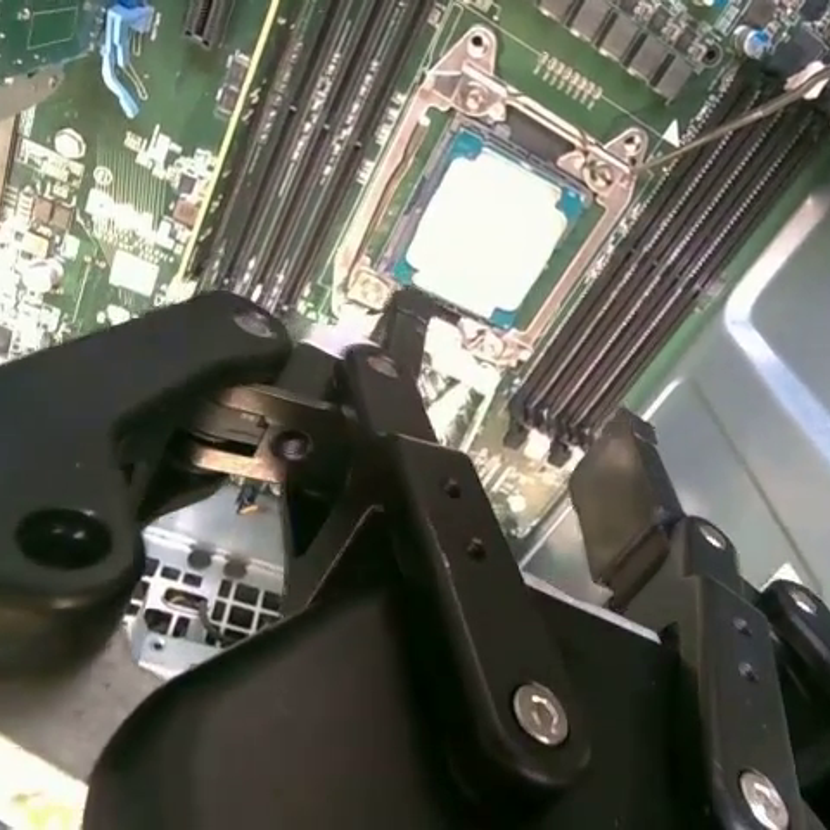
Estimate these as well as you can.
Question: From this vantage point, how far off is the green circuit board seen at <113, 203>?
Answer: Along the camera's viewing axis, the green circuit board seen at <113, 203> is 8.4 in out.

